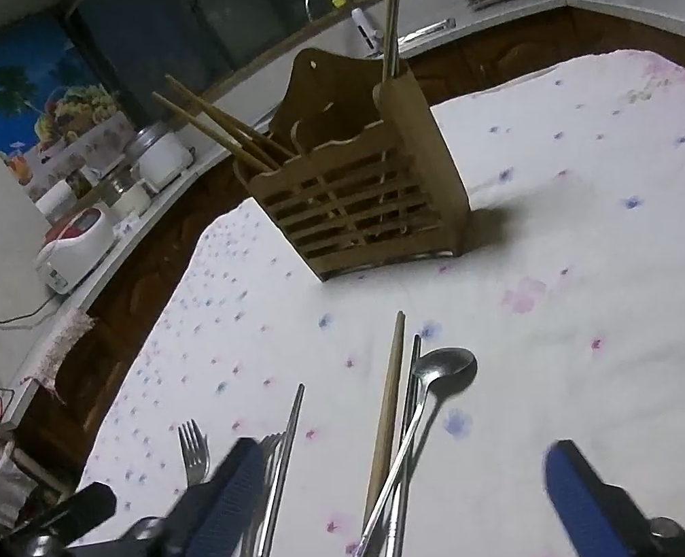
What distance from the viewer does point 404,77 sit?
27.6 centimetres

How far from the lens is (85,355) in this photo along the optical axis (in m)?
0.986

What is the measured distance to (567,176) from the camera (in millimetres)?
306

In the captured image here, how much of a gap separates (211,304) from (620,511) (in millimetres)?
499

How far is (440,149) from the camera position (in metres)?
0.305

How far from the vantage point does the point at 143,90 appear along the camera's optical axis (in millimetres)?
2101

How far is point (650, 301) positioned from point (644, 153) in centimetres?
17.1

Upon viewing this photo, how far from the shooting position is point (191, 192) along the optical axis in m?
1.532

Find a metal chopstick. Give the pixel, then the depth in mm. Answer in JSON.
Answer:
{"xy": [395, 551], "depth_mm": 163}

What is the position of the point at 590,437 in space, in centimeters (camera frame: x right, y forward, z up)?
(10.8, 15.1, -6.9)

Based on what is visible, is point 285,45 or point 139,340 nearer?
point 139,340

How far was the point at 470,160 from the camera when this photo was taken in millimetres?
414

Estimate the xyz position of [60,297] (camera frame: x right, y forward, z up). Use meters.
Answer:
(-1.144, 1.405, -0.036)

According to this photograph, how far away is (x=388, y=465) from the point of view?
8.02 inches

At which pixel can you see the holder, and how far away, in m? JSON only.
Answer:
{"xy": [367, 190], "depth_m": 0.304}

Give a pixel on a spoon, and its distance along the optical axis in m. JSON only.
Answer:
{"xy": [445, 363], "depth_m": 0.233}

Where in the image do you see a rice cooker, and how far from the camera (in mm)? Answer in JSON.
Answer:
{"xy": [75, 251], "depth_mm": 1241}

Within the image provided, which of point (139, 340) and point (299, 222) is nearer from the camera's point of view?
point (299, 222)

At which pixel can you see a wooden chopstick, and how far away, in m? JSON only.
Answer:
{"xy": [378, 477], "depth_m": 0.200}

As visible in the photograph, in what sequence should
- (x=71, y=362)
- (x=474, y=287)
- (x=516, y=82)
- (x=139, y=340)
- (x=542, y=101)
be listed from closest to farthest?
(x=474, y=287)
(x=542, y=101)
(x=516, y=82)
(x=71, y=362)
(x=139, y=340)

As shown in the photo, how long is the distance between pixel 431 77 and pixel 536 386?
121.3 centimetres

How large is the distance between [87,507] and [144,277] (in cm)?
123.1
